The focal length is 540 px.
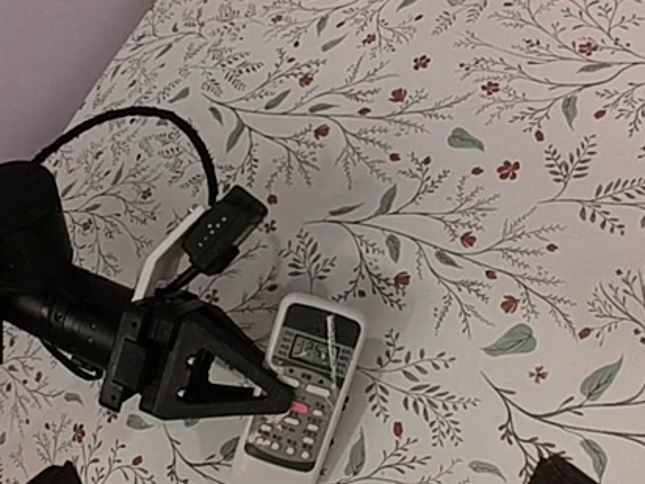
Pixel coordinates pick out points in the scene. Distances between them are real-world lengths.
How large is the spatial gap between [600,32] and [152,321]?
40.3 cm

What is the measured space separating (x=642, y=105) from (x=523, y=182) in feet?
0.37

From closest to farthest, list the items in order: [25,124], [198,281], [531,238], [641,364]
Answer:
1. [641,364]
2. [531,238]
3. [198,281]
4. [25,124]

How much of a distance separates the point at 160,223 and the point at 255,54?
0.22 metres

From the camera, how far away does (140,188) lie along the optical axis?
0.55 m

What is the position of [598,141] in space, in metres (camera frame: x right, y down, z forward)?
(0.198, -0.070, 0.344)

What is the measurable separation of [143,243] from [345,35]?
289mm

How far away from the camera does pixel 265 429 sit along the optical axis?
321mm

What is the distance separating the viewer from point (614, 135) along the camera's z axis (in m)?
0.34

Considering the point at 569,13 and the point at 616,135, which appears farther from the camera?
the point at 569,13

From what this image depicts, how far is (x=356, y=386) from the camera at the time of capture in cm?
34.7

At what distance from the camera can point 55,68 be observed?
27.65 inches

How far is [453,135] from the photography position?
1.315 feet

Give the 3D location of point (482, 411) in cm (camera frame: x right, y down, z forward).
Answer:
(9.8, 10.2, 30.4)

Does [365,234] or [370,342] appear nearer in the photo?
[370,342]

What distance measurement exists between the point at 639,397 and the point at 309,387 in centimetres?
20.0

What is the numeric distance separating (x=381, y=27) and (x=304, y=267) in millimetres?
254

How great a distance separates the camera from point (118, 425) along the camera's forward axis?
419 millimetres

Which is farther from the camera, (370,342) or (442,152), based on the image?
(442,152)

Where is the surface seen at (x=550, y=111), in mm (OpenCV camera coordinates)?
(173, -96, 371)

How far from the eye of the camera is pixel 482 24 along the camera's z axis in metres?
0.44

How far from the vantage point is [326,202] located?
427 millimetres

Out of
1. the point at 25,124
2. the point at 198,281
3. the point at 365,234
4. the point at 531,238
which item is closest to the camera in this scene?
the point at 531,238
